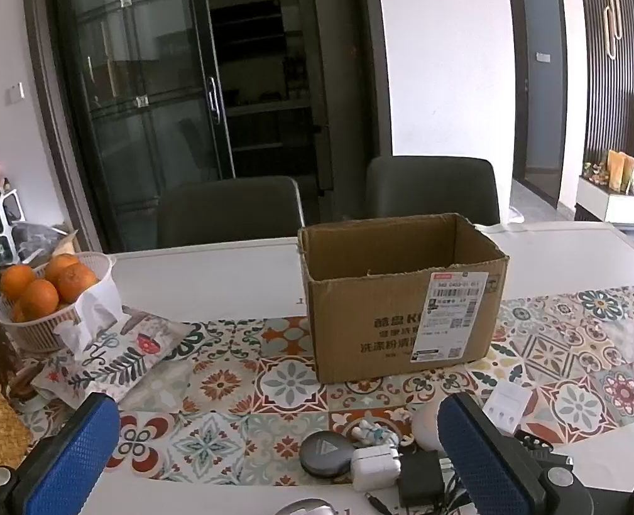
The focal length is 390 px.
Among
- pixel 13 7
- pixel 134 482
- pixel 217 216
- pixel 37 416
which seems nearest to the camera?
pixel 134 482

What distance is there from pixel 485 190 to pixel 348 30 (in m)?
1.063

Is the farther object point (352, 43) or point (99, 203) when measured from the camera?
point (99, 203)

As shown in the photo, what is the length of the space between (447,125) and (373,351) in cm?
141.9

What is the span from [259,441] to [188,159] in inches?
62.23

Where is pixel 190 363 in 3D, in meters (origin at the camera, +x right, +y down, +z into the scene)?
(-0.181, 0.152, 0.521)

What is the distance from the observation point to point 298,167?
10.240 feet

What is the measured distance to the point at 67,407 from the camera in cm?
43.3

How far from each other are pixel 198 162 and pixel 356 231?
1.406 meters

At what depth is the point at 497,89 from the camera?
4.892 feet

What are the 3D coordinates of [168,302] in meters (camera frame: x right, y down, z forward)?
(-0.270, 0.080, 0.668)

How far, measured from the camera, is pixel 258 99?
282.7cm

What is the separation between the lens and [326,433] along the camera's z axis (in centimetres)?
37.5

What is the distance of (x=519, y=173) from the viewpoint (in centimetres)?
363.0

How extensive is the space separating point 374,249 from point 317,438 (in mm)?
276

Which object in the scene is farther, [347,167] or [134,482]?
[347,167]

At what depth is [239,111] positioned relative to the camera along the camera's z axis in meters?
2.878

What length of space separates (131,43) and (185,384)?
5.379ft

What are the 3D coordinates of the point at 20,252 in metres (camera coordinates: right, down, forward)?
(-1.496, -0.054, 1.545)

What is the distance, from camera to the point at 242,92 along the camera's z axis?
110.08 inches

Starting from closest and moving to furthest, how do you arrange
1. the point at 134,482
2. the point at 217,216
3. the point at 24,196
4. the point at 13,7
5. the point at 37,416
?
the point at 134,482 → the point at 37,416 → the point at 217,216 → the point at 13,7 → the point at 24,196

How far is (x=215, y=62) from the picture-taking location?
4.935 ft

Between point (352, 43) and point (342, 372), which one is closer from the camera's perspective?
point (342, 372)
